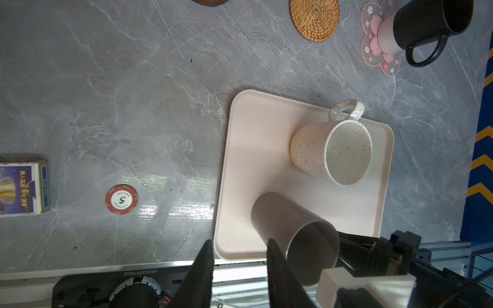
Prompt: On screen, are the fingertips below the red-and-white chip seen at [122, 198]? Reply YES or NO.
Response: YES.

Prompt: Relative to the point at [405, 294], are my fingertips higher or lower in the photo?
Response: In the photo, the fingertips appear higher than the point at [405, 294].

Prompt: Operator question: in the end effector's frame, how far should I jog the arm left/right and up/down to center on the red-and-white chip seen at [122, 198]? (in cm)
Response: To center the red-and-white chip seen at [122, 198] on the tool axis, the gripper moves 16.6 cm to the left and 7.9 cm down.

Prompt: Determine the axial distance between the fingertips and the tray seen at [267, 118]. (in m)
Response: Estimated 0.235 m.

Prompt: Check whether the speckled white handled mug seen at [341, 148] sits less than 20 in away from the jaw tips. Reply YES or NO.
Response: YES

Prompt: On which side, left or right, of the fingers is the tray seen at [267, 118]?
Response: From what I can see, right.

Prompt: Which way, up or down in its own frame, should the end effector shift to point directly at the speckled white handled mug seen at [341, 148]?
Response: In the gripper frame, the vertical direction toward the speckled white handled mug seen at [341, 148] is down.

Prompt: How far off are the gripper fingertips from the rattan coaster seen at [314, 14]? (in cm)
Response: Around 38.7 cm to the rattan coaster seen at [314, 14].

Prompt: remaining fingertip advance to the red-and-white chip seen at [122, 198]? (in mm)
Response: 133 mm forward.

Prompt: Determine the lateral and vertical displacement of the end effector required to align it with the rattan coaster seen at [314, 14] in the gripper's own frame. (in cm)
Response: In the gripper's frame, pointing the fingers straight at the rattan coaster seen at [314, 14] calls for a shift of 14.1 cm to the right and 15.5 cm up.

